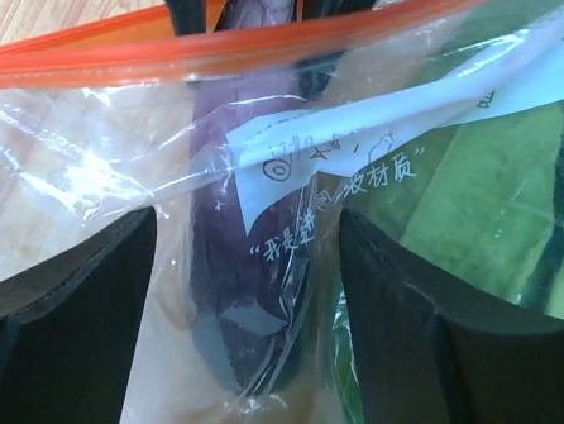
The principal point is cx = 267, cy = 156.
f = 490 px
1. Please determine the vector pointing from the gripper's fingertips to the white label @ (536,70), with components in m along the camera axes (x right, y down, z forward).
(0.088, -0.045, -0.002)
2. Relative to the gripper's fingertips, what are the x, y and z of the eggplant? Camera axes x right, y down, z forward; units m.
(0.001, 0.015, -0.009)
